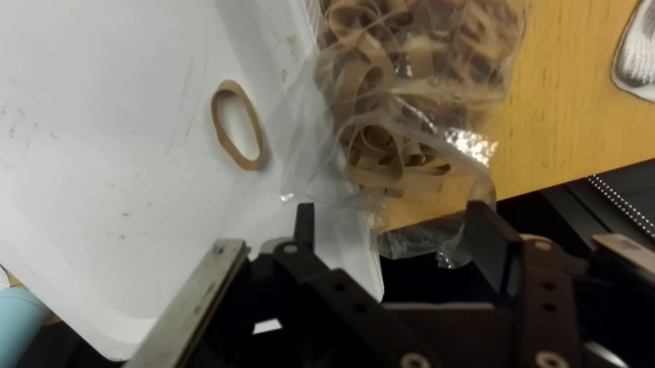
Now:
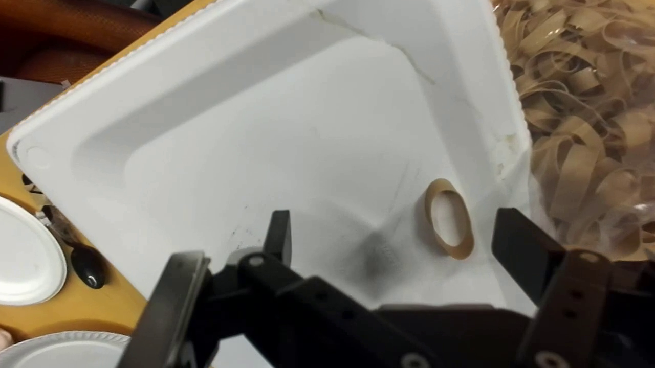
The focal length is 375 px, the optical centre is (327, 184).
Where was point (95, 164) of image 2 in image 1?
out of view
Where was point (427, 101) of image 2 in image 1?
out of view
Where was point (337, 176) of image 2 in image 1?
[116, 60]
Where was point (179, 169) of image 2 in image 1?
out of view
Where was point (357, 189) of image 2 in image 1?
[141, 80]
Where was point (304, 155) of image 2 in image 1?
[73, 28]
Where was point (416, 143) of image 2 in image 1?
[198, 34]
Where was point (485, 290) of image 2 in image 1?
[288, 210]
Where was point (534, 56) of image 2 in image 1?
out of view
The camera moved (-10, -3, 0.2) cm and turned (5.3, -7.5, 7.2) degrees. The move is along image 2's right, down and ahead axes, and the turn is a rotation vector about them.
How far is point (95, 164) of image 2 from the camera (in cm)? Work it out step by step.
In image 1: out of view, so can't triangulate
Estimated depth ≈ 22.1 cm
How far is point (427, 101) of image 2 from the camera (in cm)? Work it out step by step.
In image 1: out of view, so can't triangulate
Estimated depth ≈ 20.0 cm
